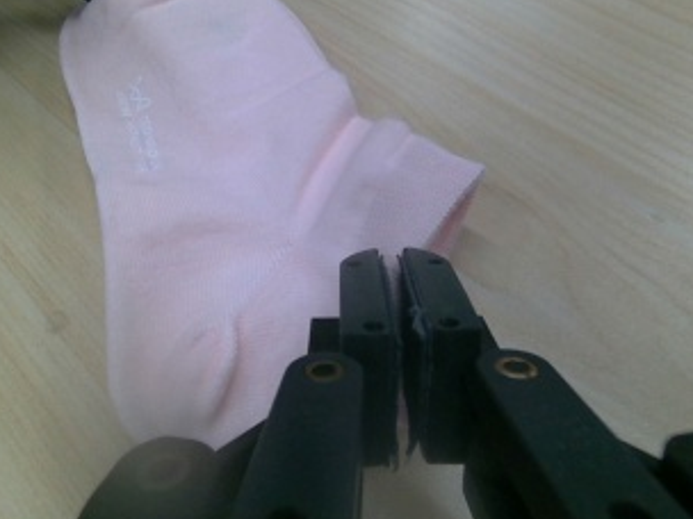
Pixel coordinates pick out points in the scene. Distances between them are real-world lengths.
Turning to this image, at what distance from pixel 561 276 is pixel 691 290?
3.2cm

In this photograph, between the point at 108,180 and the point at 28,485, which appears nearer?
the point at 28,485

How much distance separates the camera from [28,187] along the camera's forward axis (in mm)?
149

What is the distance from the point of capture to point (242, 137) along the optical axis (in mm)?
139

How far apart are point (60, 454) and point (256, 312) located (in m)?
0.057

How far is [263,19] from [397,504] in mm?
156

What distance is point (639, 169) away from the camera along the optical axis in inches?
5.71

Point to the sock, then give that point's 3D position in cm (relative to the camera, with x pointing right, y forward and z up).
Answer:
(208, 183), at (-3.6, 13.0, 2.0)

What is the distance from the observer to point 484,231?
0.447 ft

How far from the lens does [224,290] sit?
10.6 centimetres

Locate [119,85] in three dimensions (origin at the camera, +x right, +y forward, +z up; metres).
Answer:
(-0.075, 0.164, 0.058)

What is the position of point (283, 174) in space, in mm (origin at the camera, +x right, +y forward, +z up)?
(-16, 127, 22)

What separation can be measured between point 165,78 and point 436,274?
0.118 meters

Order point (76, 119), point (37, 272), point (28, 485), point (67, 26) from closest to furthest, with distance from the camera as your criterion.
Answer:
point (28, 485)
point (37, 272)
point (76, 119)
point (67, 26)

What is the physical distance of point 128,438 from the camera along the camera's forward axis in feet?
0.340

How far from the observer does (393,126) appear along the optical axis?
0.425 feet

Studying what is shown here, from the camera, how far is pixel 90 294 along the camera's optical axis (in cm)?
12.9

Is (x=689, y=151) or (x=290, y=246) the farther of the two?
(x=689, y=151)
